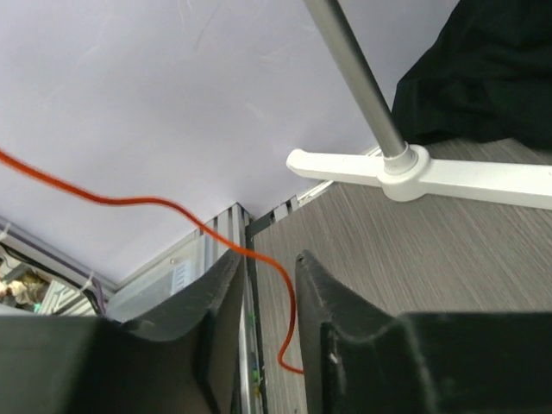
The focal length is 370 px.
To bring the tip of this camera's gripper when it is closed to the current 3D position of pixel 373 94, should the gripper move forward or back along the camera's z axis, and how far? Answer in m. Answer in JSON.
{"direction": "forward", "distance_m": 0.176}

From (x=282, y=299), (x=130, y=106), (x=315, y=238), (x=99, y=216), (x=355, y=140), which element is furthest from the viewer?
(x=99, y=216)

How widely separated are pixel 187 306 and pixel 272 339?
31.7 cm

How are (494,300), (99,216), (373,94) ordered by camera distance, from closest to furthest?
(494,300) < (373,94) < (99,216)

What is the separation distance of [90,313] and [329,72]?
1.748ft

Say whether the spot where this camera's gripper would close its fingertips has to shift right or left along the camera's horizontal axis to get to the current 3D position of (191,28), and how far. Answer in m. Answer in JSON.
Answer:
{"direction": "left", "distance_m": 0.094}

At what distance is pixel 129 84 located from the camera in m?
0.458

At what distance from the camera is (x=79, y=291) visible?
62.2cm

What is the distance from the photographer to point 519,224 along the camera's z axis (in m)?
0.297

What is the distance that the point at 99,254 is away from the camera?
2.049 ft

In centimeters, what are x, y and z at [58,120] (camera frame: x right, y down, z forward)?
(-27.9, -11.1, 47.5)

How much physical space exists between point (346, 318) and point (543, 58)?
1.221ft

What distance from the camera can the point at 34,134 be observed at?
1.586ft

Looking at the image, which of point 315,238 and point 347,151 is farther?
point 347,151

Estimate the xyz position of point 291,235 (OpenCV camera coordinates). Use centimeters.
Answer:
(1.9, 3.6, 46.3)

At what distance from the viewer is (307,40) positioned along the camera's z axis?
1.476ft

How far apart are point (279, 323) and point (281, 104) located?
11.00 inches

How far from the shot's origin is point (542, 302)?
0.834ft

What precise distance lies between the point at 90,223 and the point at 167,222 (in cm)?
11.8

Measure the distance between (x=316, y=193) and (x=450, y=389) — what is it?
1.536 feet

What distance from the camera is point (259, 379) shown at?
36.1 cm

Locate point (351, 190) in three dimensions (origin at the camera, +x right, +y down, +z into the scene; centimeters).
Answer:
(9.0, -2.0, 44.7)

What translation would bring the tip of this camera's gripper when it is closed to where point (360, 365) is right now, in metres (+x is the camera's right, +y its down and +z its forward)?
(0.014, 0.000, -0.102)

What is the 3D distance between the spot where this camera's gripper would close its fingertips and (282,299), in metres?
0.271

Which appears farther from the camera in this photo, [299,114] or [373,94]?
[299,114]

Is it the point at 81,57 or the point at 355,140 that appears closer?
the point at 81,57

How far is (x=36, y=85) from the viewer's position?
1.464 ft
